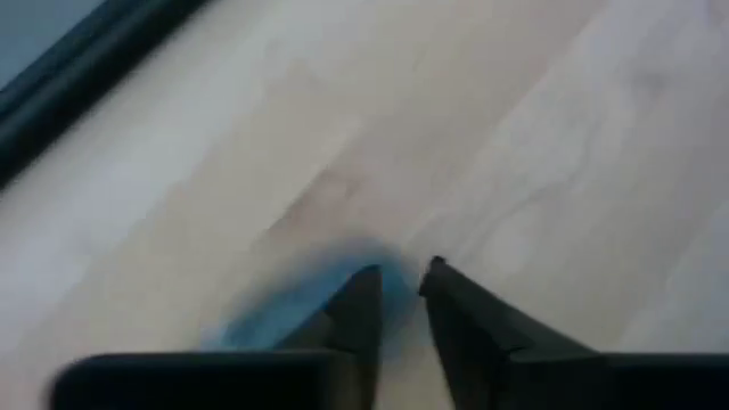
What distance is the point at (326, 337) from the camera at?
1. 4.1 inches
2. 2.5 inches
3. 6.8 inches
2

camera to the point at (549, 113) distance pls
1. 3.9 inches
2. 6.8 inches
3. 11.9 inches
2

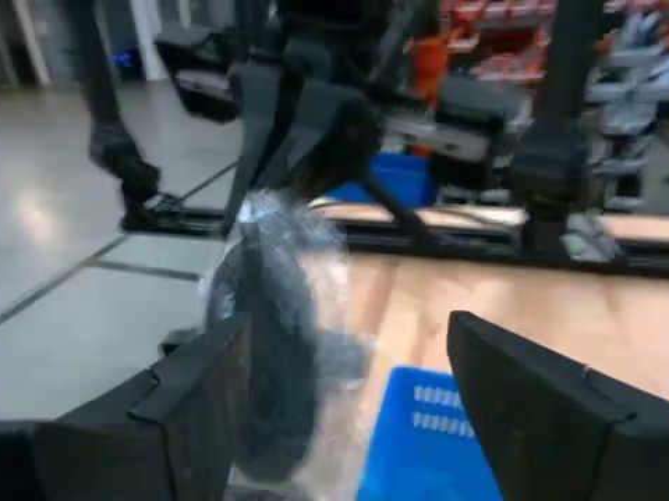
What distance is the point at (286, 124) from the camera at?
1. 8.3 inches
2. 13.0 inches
1

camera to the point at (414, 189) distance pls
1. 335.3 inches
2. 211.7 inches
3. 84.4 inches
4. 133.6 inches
3

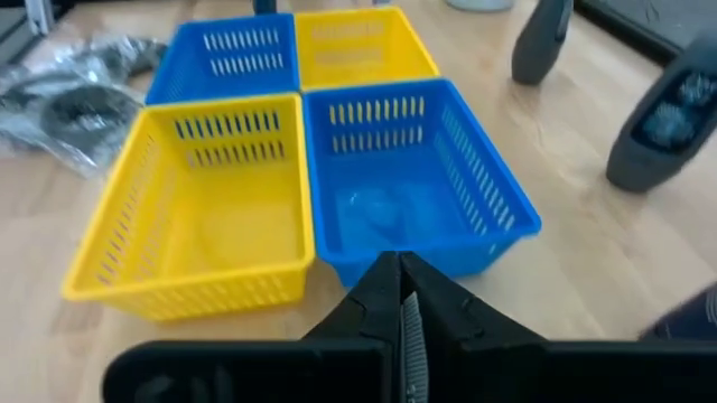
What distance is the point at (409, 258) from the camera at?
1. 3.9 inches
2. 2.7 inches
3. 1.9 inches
1

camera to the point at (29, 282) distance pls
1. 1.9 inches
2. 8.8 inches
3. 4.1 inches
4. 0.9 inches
2

